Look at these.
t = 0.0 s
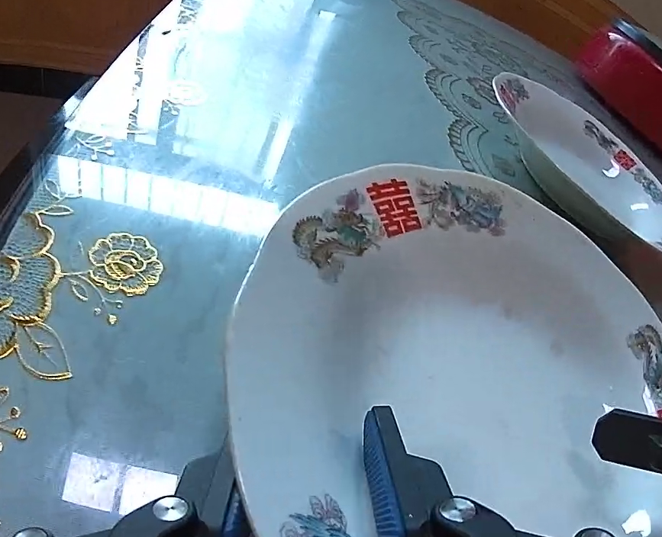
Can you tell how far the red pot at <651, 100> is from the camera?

Roughly 56.9 cm

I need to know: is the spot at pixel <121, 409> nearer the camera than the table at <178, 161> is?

Yes

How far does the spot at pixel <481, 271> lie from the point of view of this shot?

Roughly 18.6 cm

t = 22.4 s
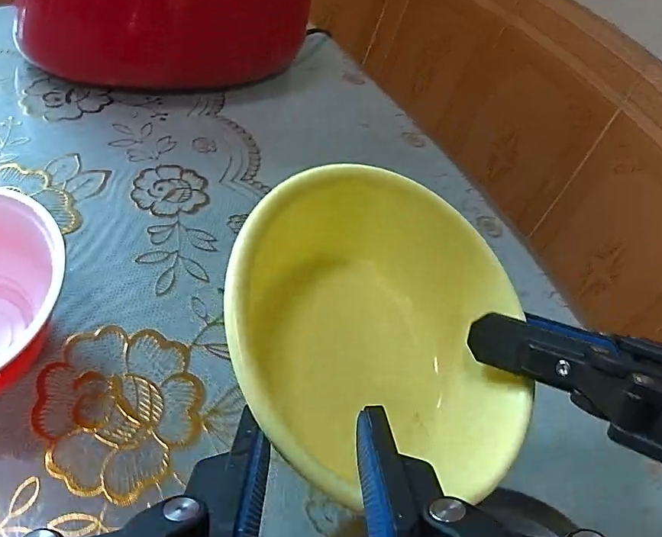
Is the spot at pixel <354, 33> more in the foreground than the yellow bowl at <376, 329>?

No

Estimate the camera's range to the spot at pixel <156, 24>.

Roughly 33.2 cm

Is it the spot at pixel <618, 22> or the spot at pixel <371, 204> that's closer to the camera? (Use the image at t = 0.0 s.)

The spot at pixel <371, 204>

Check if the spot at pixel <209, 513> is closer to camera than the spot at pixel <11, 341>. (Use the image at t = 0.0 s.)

Yes

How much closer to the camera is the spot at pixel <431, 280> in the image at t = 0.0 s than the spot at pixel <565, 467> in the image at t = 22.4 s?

7.5 cm

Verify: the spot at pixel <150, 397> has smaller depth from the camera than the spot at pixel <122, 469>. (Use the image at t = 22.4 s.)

No

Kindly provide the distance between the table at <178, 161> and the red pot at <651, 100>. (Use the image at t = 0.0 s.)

Roughly 71.2 cm

